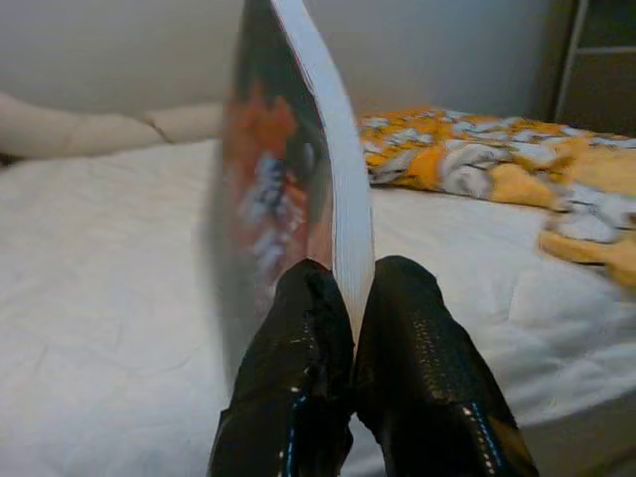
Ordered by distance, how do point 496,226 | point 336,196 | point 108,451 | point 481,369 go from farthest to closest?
point 496,226
point 108,451
point 336,196
point 481,369

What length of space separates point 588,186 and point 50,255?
0.898 metres

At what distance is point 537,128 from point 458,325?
1301 mm

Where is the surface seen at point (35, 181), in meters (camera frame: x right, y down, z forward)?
(-0.680, -0.133, 0.970)

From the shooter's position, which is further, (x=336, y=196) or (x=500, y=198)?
(x=500, y=198)

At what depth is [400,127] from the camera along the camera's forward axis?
4.282 feet

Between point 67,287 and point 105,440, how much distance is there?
25.8cm

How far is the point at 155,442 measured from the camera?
1.173 ft

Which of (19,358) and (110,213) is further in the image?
(110,213)

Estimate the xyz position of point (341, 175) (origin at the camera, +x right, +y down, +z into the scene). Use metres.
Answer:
(0.006, -0.015, 0.097)

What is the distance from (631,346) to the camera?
52.1cm

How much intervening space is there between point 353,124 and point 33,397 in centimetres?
42.1

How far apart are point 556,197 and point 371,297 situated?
71.8 cm

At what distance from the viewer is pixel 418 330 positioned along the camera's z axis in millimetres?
65

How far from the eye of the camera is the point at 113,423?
1.183 feet

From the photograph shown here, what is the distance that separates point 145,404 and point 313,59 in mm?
368

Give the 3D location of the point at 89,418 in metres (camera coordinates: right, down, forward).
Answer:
(-0.203, 0.163, 0.361)

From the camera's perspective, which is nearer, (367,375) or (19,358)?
(367,375)

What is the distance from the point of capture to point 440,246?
1.979 ft

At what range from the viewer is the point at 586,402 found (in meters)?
0.489

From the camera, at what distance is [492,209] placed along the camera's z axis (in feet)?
2.327

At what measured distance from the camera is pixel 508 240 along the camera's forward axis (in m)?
0.607

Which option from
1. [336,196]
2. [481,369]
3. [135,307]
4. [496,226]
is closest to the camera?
[481,369]
